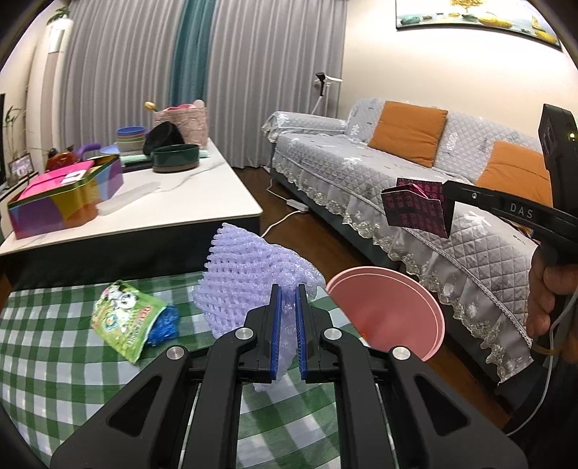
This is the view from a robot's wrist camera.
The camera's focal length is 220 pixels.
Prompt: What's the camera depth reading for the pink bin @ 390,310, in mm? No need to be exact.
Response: Roughly 479 millimeters

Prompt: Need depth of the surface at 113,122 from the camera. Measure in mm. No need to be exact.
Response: Roughly 1348 millimeters

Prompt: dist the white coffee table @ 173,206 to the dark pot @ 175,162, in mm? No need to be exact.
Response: Roughly 239 millimeters

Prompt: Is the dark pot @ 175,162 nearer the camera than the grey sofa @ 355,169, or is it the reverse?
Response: The dark pot

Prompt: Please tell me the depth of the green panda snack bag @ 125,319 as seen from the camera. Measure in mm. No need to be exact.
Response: Roughly 230 millimeters

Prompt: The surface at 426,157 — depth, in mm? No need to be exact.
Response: Roughly 1070 millimeters

